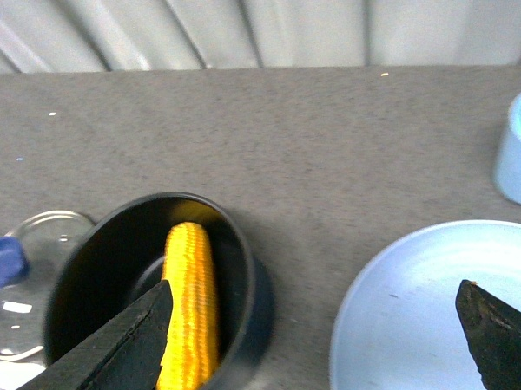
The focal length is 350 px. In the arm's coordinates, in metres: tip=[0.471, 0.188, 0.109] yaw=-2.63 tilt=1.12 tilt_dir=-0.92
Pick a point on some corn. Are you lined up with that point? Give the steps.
Corn: at (189, 359)
Where the gripper would land if lowered straight down: (355, 378)
Gap right in the image ≈ -0.112 m
Gap up in the image ≈ 0.009 m
Image right, in the arm's axes = (cos(yaw), sin(yaw)) = (cos(-2.63), sin(-2.63)) = (-0.872, -0.490)
Image up, in the arm's axes = (-sin(yaw), cos(yaw)) = (0.490, -0.872)
Move = gap right × image right + gap up × image up = -0.112 × (-0.872, -0.490) + 0.009 × (0.490, -0.872) = (0.102, 0.047) m
Target = tip + move = (0.471, 0.188) + (0.102, 0.047) = (0.573, 0.235) m
Length of the move = √(0.102² + 0.047²) = 0.112 m
Lined up (within 0.02 m)? 0.112 ≥ 0.02, so no
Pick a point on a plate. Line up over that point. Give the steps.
Plate: at (402, 360)
Where the gripper would land if lowered straight down: (355, 378)
Gap right in the image ≈ 0.036 m
Gap up in the image ≈ 0.014 m
Image right, in the arm's axes = (cos(yaw), sin(yaw)) = (cos(-2.63), sin(-2.63)) = (-0.872, -0.490)
Image up, in the arm's axes = (-sin(yaw), cos(yaw)) = (0.490, -0.872)
Move = gap right × image right + gap up × image up = 0.036 × (-0.872, -0.490) + 0.014 × (0.490, -0.872) = (-0.025, -0.030) m
Target = tip + move = (0.471, 0.188) + (-0.025, -0.030) = (0.446, 0.158) m
Length of the move = √((-0.025)² + (-0.030)²) = 0.039 m
Lined up already (within 0.02 m)? 0.039 ≥ 0.02, so no
